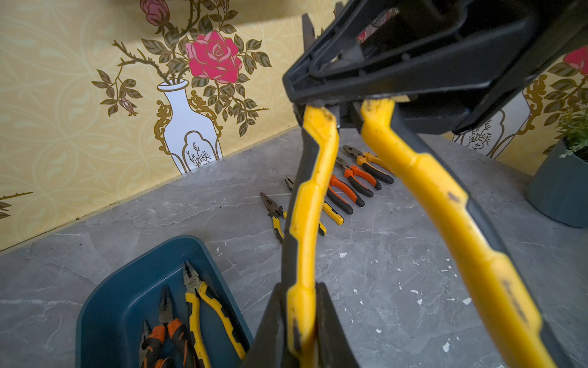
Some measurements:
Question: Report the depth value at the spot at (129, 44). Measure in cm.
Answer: Approximately 39.4 centimetres

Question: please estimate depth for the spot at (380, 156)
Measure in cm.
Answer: Approximately 8.3 centimetres

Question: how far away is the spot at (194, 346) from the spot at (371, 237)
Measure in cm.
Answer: Approximately 32.2 centimetres

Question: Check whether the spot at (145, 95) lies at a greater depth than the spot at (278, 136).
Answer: Nope

